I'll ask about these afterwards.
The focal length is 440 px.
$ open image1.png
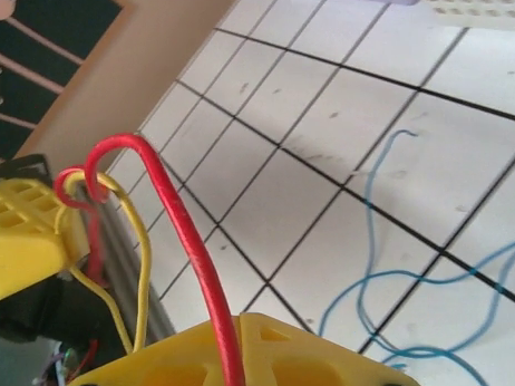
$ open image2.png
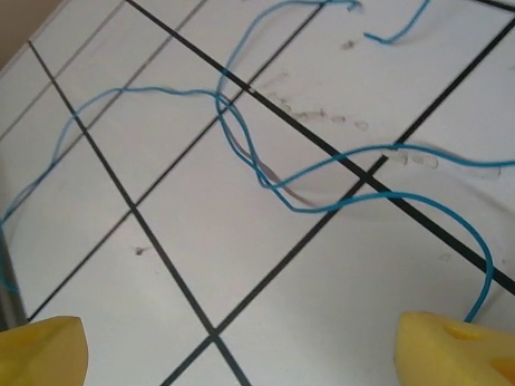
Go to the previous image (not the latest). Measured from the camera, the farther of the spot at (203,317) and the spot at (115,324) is the spot at (115,324).
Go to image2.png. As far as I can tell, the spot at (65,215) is 30 cm from the camera.
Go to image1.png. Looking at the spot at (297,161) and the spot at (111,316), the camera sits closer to the spot at (297,161).
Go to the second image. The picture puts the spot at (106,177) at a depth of 29 cm.
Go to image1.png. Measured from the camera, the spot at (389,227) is 32 cm away.
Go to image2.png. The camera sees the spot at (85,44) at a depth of 39 cm.
